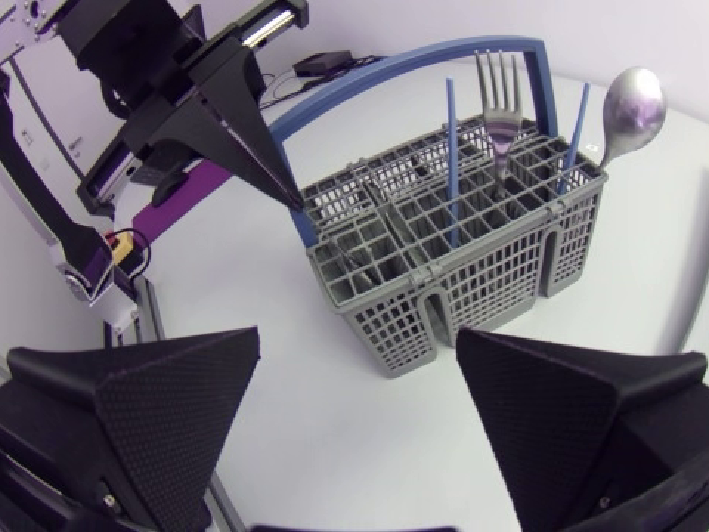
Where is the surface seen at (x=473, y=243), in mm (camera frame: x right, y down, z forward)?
(71, -13, 192)

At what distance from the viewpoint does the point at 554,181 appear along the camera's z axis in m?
0.202

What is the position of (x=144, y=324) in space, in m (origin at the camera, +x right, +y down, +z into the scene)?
(-0.288, 0.083, 0.390)

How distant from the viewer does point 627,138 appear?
0.476 ft

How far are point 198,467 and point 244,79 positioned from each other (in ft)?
0.497

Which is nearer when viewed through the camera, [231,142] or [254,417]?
[231,142]

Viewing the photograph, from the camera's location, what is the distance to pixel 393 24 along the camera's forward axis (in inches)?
32.00

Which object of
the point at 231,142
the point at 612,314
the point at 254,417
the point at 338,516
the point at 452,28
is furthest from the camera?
the point at 452,28

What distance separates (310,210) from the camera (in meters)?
0.264

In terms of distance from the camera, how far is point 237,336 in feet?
0.298

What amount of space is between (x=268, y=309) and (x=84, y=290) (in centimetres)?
26.9

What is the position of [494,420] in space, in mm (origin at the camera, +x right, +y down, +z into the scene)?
(37, 42, 78)

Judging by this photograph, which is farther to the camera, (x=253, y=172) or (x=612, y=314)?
(x=612, y=314)

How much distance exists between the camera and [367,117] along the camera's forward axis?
0.656m

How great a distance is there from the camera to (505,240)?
7.68 inches

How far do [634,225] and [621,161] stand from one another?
0.424 feet

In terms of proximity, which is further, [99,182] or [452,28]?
[452,28]

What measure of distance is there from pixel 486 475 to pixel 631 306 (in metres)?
0.196

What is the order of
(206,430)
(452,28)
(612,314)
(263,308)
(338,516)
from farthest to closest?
(452,28)
(263,308)
(612,314)
(338,516)
(206,430)

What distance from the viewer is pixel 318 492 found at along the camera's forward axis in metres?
0.230

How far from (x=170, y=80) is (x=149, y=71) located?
0.040 feet

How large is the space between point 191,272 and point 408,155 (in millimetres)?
397

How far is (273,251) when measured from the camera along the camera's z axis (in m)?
0.455
